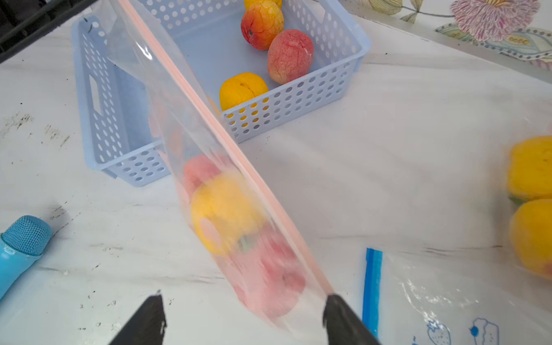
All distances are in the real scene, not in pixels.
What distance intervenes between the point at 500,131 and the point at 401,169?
0.414ft

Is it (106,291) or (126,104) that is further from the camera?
(126,104)

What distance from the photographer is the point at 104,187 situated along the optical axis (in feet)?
1.141

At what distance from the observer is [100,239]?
32.3cm

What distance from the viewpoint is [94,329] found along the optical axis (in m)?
0.287

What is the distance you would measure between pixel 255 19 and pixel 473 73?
29.9 centimetres

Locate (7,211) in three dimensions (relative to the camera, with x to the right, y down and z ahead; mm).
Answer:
(-371, 51, 337)

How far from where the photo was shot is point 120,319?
0.951 ft

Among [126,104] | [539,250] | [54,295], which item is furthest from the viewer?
[126,104]

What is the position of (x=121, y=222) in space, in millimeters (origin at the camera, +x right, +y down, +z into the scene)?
(-198, 58, 330)

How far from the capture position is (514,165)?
307mm

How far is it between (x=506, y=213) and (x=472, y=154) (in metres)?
0.066

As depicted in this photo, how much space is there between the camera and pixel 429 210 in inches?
12.90

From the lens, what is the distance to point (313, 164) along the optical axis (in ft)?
1.156

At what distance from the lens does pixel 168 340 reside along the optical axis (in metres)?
0.283

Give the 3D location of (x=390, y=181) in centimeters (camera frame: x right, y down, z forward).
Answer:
(13.0, 0.8, 34.2)

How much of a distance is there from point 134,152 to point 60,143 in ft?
0.666

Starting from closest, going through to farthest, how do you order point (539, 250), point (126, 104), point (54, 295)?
point (539, 250), point (54, 295), point (126, 104)

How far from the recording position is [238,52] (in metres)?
0.424

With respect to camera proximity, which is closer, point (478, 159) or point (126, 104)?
point (478, 159)

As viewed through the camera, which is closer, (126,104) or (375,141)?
(375,141)

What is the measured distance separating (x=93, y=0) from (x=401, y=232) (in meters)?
0.328

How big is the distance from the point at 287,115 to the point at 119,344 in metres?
0.316
